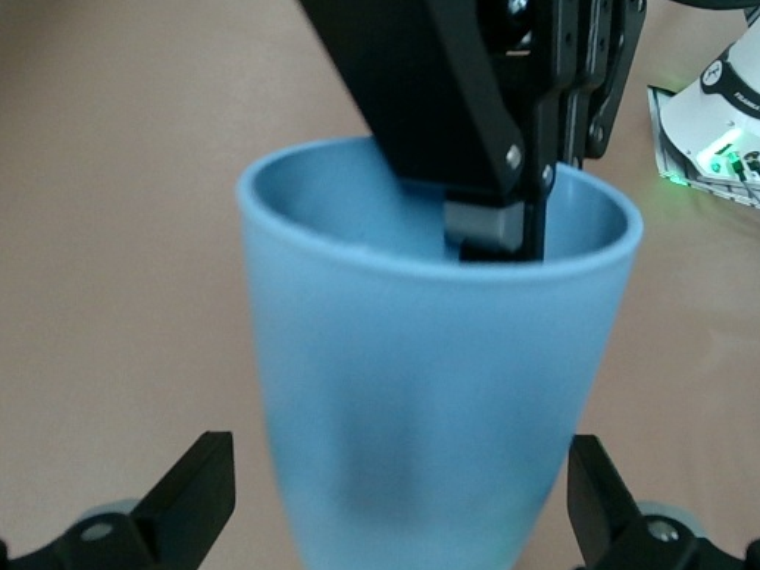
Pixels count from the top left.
fingers -> the cup @ (427, 378): lateral, vertical, depth?
=> 0.007 meters right; 0.031 meters up; 0.032 meters back
